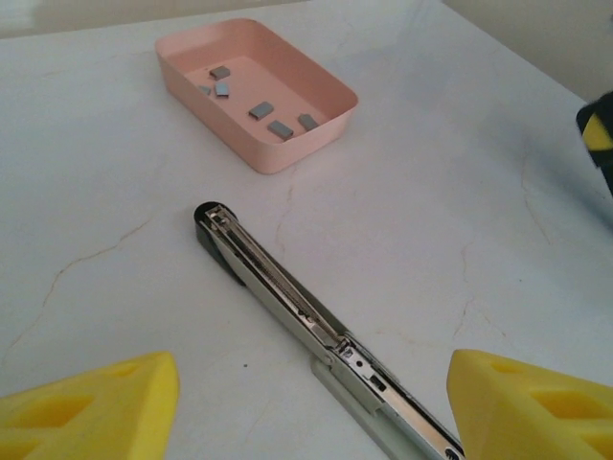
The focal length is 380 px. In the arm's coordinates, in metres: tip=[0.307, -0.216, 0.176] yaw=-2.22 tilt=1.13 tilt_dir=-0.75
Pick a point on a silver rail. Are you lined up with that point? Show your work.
Silver rail: at (287, 292)
Going straight down, the gripper lands at: (256, 457)
Offset right in the picture ≈ 0.011 m
Offset up in the picture ≈ 0.093 m
Picture right, in the arm's axes = (cos(yaw), sin(yaw)) = (cos(-2.22), sin(-2.22)) = (-0.605, -0.797)
Picture up, in the arm's axes = (-sin(yaw), cos(yaw)) = (0.797, -0.605)
Move = offset right × picture right + offset up × picture up = 0.011 × (-0.605, -0.797) + 0.093 × (0.797, -0.605) = (0.067, -0.065) m
Target = tip + move = (0.307, -0.216) + (0.067, -0.065) = (0.374, -0.281) m
Length of the move = √(0.067² + (-0.065)²) = 0.093 m
Lined up (within 0.02 m)? 0.093 ≥ 0.02, so no
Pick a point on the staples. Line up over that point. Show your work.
Staples: at (280, 128)
Going straight down, the gripper lands at: (256, 457)
Offset right in the picture ≈ -0.002 m
Offset up in the picture ≈ 0.282 m
Picture right, in the arm's axes = (cos(yaw), sin(yaw)) = (cos(-2.22), sin(-2.22)) = (-0.605, -0.797)
Picture up, in the arm's axes = (-sin(yaw), cos(yaw)) = (0.797, -0.605)
Move = offset right × picture right + offset up × picture up = -0.002 × (-0.605, -0.797) + 0.282 × (0.797, -0.605) = (0.226, -0.169) m
Target = tip + move = (0.307, -0.216) + (0.226, -0.169) = (0.533, -0.385) m
Length of the move = √(0.226² + (-0.169)²) = 0.282 m
Lined up before the move (within 0.02 m)? 0.282 ≥ 0.02, so no
